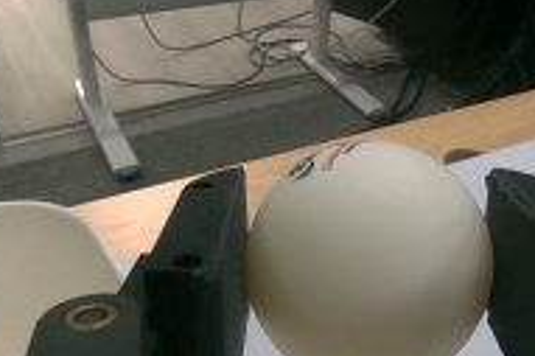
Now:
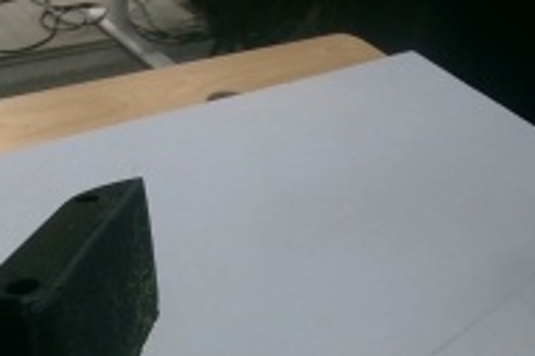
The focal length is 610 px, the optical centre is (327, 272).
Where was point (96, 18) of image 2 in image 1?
[298, 53]
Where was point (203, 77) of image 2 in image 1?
[438, 133]
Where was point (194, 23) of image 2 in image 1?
[389, 54]
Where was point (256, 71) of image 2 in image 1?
[491, 125]
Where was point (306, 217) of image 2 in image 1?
out of view
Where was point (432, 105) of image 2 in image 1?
out of view
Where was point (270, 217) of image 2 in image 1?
hidden
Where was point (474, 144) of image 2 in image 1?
out of view
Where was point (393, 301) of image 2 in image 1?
out of view
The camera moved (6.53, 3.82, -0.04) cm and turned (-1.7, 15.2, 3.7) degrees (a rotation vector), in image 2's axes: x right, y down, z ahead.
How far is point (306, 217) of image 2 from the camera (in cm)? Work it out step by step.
In image 1: out of view, so can't triangulate
Depth by eye ≈ 44.6 cm
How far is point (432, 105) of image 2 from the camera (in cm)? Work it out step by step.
In image 1: out of view, so can't triangulate
Depth by eye ≈ 63.3 cm
